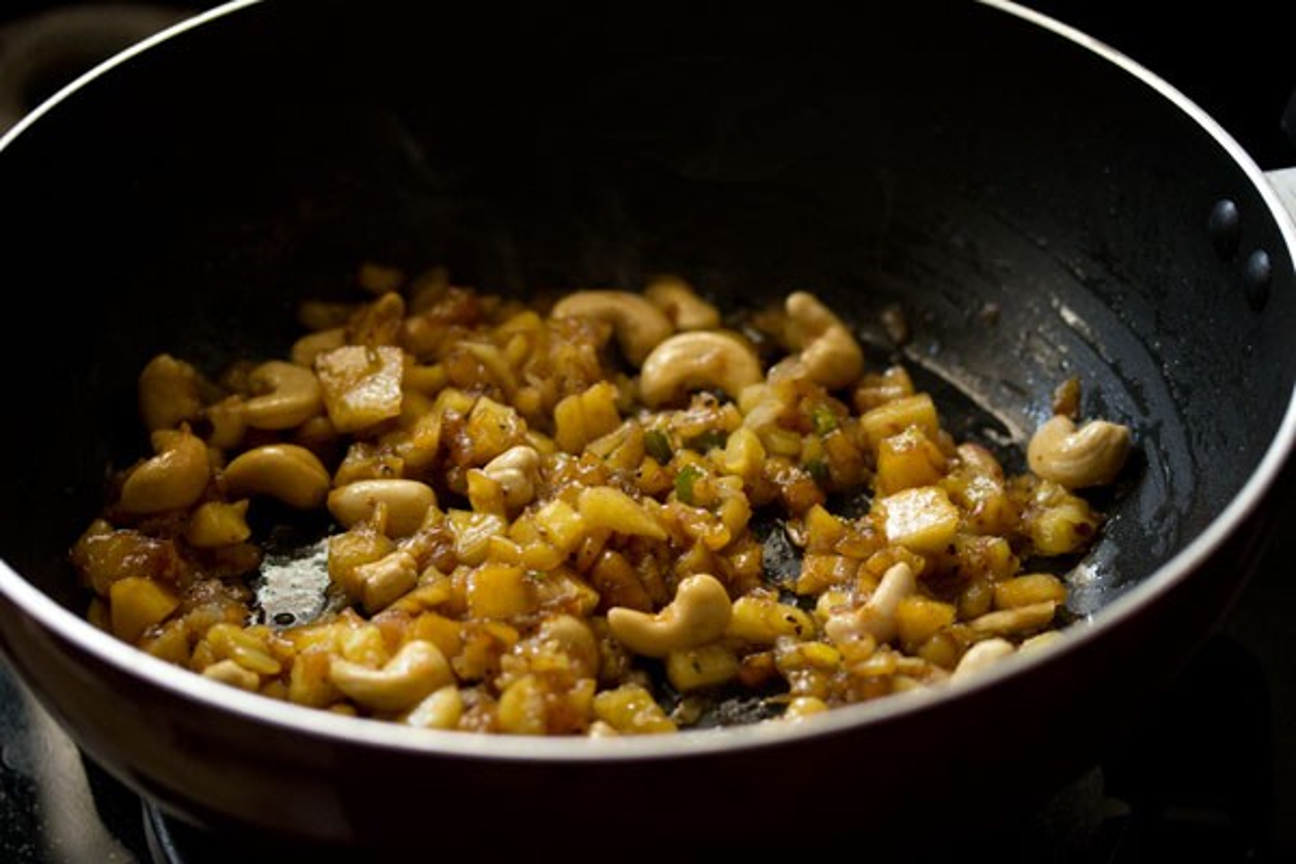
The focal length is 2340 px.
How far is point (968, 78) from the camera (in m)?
0.535
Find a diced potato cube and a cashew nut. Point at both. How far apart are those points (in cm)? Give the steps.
Diced potato cube: pixel (361, 385), depth: about 51.8 cm
Cashew nut: pixel (394, 677), depth: about 43.6 cm
Gap across the image: about 5.8 cm
Depth gap = 51.8 - 43.6 = 8.2 cm
Straight-line distance = sqrt(gap across the image^2 + depth gap^2) = sqrt(5.8^2 + 8.2^2) = 10.0 cm
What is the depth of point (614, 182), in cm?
56.5
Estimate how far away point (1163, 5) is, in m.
0.568
